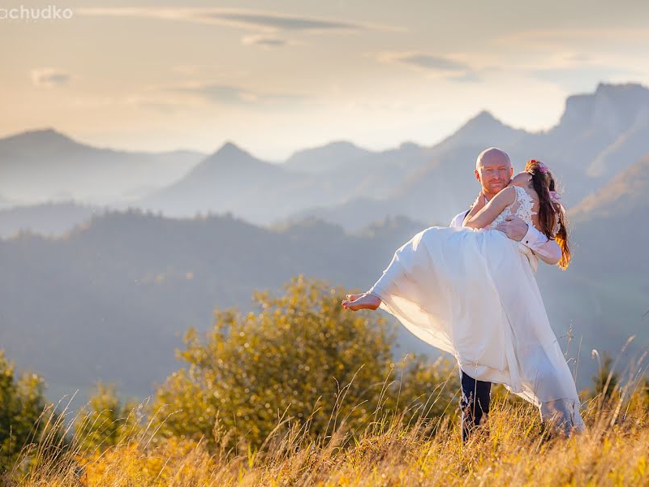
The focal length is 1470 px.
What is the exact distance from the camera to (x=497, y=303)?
921 cm

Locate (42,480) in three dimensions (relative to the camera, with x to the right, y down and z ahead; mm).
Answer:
(-1603, 1349, 8351)

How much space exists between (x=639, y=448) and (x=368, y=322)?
1677 inches

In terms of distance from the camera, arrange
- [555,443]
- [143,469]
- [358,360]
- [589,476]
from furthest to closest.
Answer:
1. [358,360]
2. [143,469]
3. [555,443]
4. [589,476]

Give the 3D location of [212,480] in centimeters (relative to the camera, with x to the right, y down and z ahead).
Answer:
(-60, 127, 788)

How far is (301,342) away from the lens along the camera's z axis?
151 feet

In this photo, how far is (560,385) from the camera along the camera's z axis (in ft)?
29.2

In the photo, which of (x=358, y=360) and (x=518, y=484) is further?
(x=358, y=360)

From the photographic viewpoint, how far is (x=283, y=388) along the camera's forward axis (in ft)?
142

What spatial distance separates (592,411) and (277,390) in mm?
34309

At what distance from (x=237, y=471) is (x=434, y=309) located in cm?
202

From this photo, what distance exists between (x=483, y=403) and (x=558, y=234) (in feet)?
4.30

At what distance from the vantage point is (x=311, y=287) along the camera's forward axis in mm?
50971

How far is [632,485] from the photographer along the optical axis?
5733mm

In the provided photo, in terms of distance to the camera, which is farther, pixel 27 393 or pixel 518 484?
pixel 27 393

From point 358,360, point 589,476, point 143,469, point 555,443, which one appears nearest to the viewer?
point 589,476

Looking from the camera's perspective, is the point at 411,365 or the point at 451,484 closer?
the point at 451,484

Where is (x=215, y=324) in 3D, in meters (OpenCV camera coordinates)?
(-3.74, 2.76, 50.27)

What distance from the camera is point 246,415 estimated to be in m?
41.1

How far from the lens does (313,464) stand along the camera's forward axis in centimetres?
801

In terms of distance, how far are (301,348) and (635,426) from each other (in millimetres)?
37610

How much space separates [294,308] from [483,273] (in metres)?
40.2

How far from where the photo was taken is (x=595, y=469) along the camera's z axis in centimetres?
599
